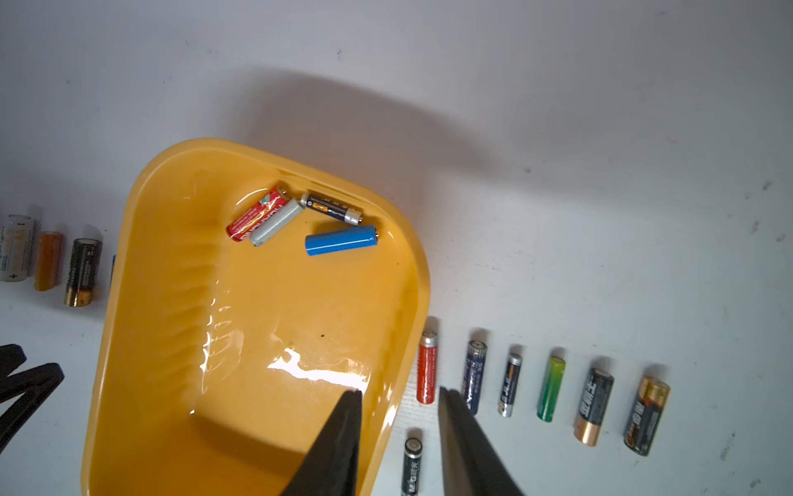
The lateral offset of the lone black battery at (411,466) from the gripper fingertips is 0.011 m to the right.
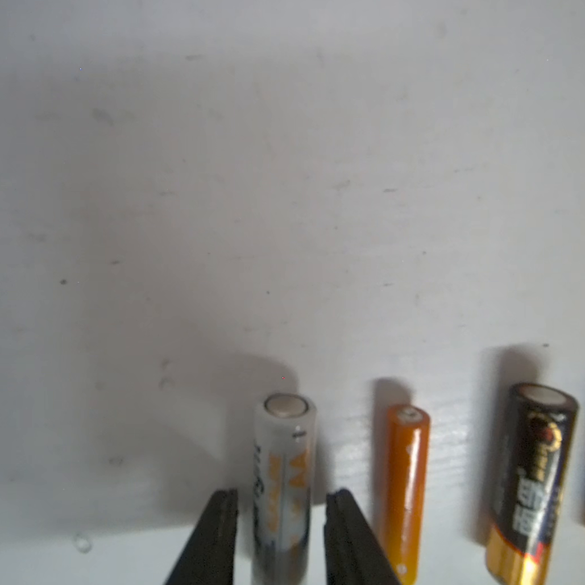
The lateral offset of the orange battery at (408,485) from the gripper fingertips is 0.030 m to the right.
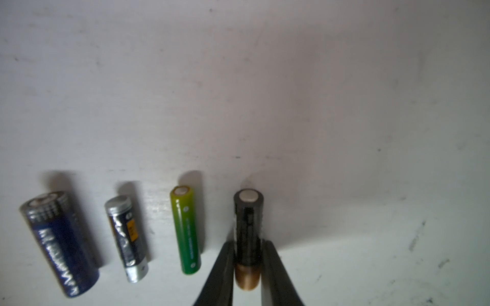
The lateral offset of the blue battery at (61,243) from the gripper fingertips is 0.079 m to the left.
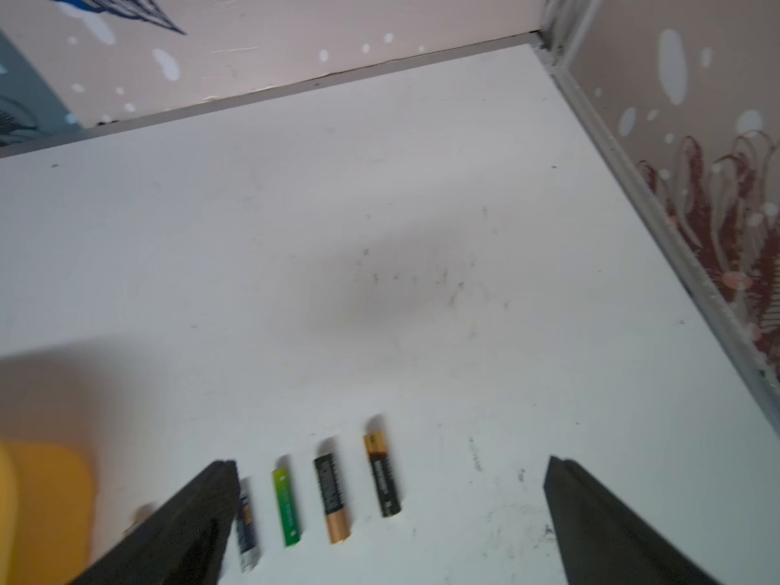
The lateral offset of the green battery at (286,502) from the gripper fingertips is 0.067 m to the left.
